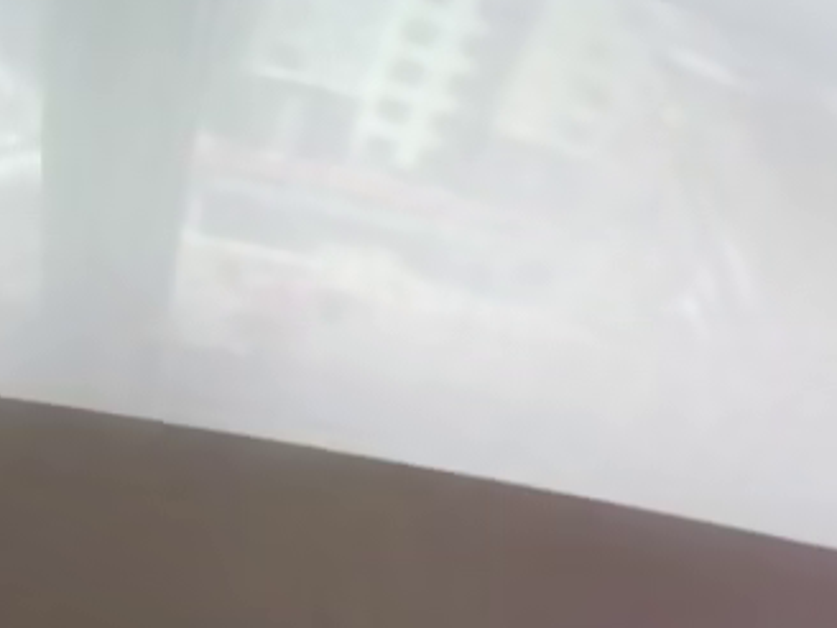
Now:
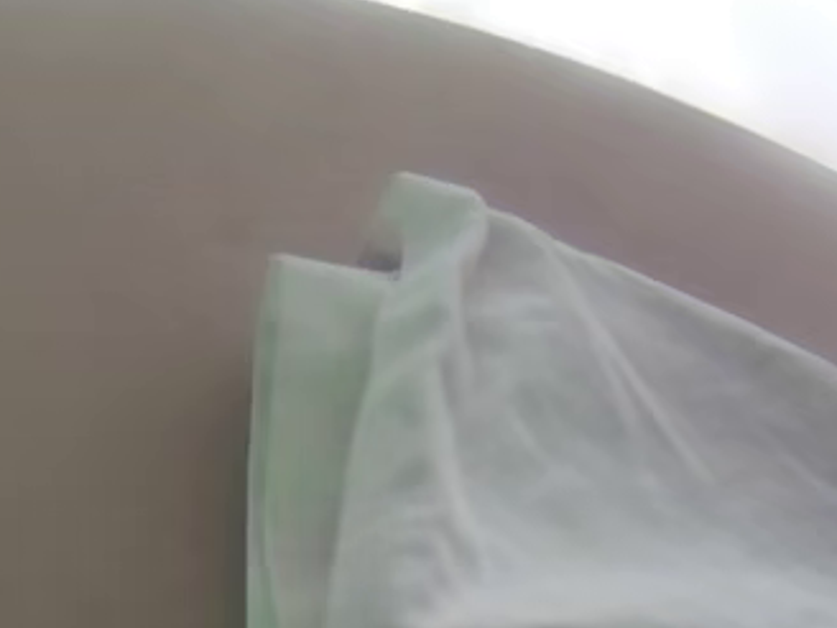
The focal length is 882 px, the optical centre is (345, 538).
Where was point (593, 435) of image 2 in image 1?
out of view
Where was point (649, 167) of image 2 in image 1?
out of view
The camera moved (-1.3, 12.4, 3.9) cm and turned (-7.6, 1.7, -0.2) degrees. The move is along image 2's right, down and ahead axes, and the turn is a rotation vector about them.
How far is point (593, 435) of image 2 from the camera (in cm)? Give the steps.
Same point in image 1: out of view, so can't triangulate
Depth ~ 18.2 cm
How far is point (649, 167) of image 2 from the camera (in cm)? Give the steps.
Same point in image 1: out of view, so can't triangulate
Depth ~ 28.0 cm
